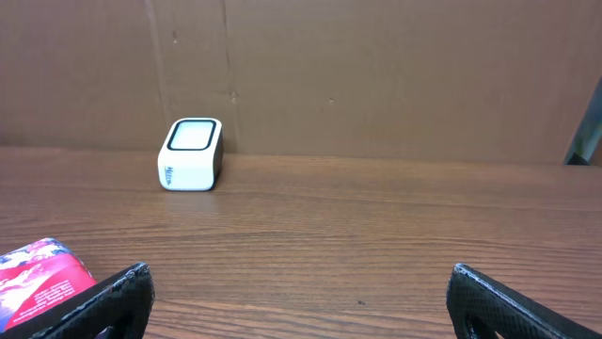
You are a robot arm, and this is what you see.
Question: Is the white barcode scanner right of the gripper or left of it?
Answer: Left.

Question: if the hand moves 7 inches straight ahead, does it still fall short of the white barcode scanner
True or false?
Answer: True.

